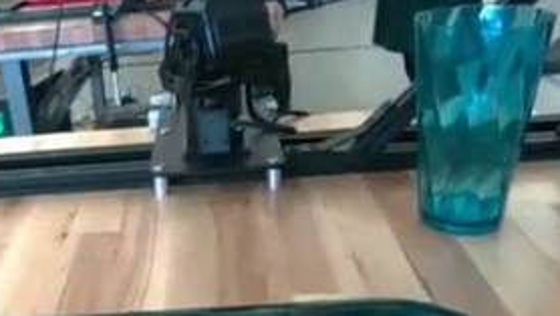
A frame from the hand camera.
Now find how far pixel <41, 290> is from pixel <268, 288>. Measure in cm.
Looks like 16.7 centimeters.
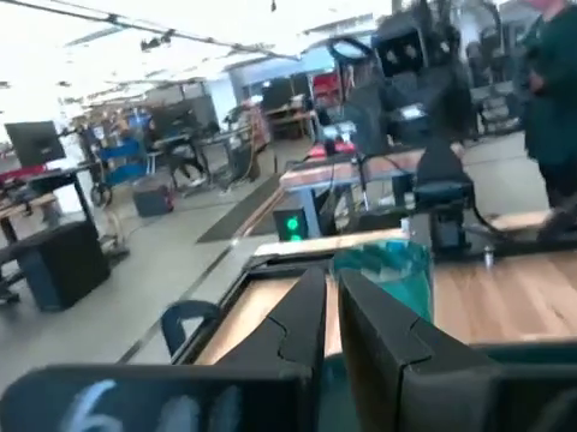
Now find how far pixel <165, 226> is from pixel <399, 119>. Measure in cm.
Looks like 501.3 centimeters.
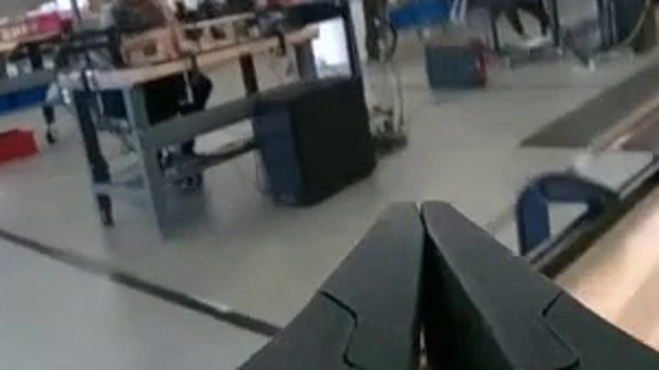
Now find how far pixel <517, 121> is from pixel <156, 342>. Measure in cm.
Looks like 277.1 centimeters.
